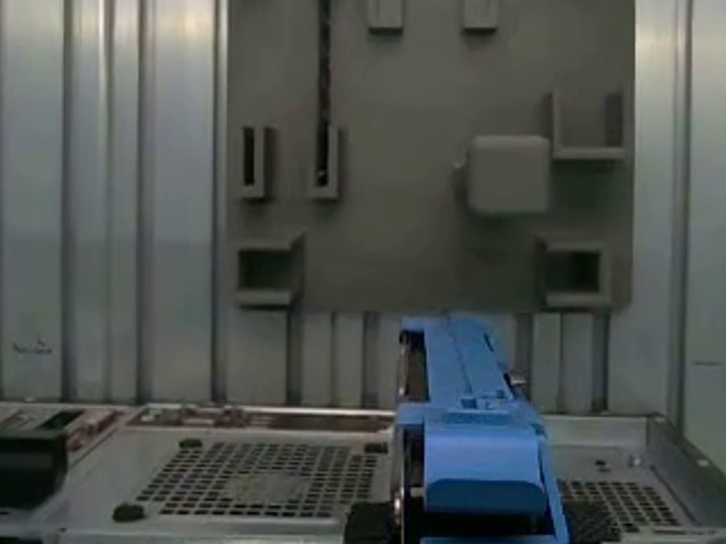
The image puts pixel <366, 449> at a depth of 405mm.
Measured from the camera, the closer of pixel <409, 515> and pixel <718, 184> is pixel <409, 515>.
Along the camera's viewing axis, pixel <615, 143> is 422mm out.
